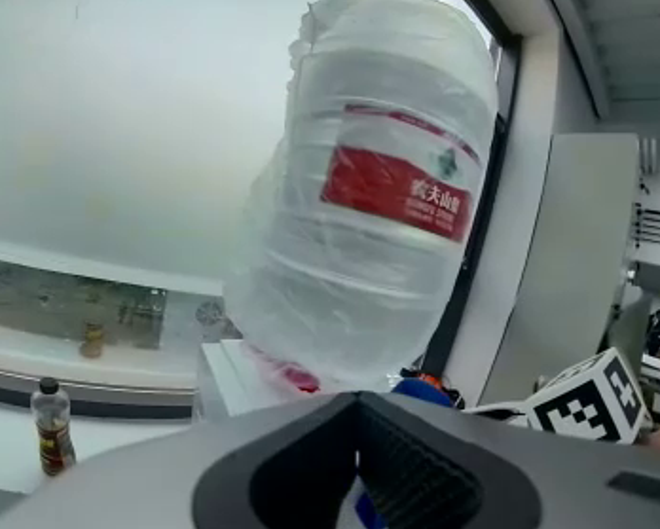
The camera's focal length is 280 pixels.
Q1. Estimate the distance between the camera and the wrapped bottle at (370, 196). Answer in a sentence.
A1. The range from the camera to the wrapped bottle at (370, 196) is 24.4 cm.

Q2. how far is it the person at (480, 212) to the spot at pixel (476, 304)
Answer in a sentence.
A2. The camera can't see the person from here.

